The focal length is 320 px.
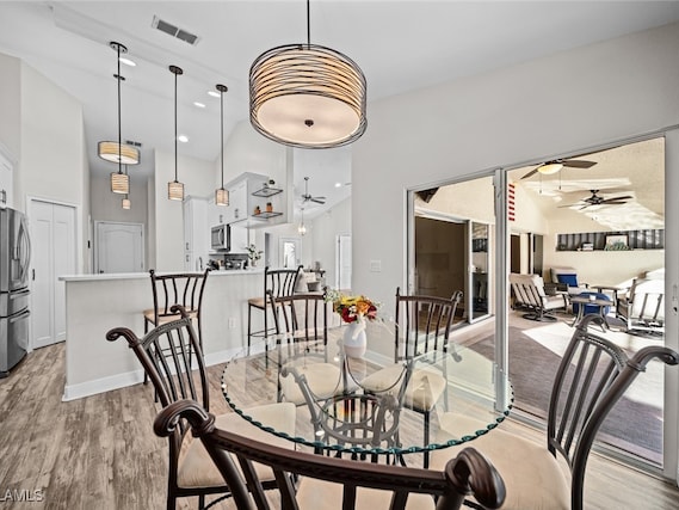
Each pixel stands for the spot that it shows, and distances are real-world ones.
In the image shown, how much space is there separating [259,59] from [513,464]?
202 cm

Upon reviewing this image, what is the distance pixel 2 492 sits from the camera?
69.2 inches

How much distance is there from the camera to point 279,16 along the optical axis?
2.32 m

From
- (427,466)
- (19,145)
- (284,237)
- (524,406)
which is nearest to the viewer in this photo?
(427,466)

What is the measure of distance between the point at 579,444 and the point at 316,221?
11022mm

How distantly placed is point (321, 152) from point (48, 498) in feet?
17.1

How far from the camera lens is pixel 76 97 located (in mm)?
5024

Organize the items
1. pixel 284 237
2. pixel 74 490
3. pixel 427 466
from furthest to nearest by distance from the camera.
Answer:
pixel 284 237 > pixel 74 490 > pixel 427 466

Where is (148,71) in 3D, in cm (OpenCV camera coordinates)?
(-243, -234, 415)

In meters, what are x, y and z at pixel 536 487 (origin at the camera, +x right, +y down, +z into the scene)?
(0.69, 0.81, 1.12)

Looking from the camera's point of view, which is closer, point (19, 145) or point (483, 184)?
point (483, 184)

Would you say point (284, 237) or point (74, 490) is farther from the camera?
point (284, 237)

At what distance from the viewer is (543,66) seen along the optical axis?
238 cm

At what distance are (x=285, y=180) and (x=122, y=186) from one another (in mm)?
2275

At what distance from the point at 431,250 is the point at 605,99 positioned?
1.75 m

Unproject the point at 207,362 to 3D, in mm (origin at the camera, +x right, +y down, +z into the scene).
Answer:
(-1503, 1221, 3685)

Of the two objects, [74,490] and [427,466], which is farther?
[74,490]

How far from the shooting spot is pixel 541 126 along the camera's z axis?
238 centimetres

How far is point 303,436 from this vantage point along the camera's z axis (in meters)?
1.19

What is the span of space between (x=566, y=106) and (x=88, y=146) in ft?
26.2

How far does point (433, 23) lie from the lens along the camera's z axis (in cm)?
225

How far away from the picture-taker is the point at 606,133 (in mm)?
2094

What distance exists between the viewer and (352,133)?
1.83 meters
